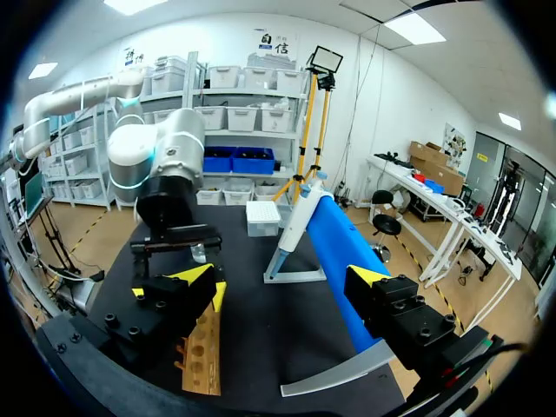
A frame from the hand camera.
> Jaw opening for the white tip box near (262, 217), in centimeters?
10.8 centimeters
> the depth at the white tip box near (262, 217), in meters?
0.584 meters
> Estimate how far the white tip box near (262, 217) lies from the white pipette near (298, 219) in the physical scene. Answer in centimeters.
31.0 centimeters
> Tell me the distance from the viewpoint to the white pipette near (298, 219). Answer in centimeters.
28.7 centimeters
